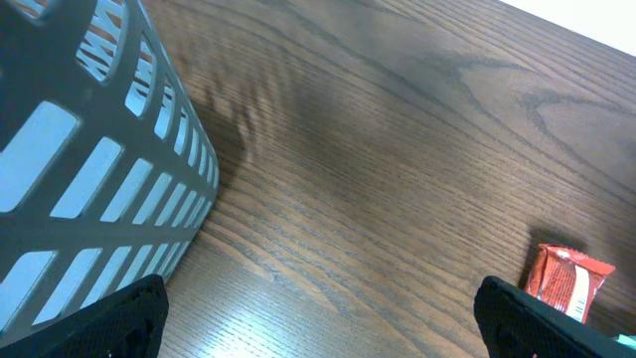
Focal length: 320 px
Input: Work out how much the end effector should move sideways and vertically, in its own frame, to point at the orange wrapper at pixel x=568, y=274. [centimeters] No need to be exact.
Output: 19 cm right, 10 cm down
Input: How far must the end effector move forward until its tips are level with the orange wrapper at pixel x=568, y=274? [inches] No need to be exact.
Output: approximately 5 in
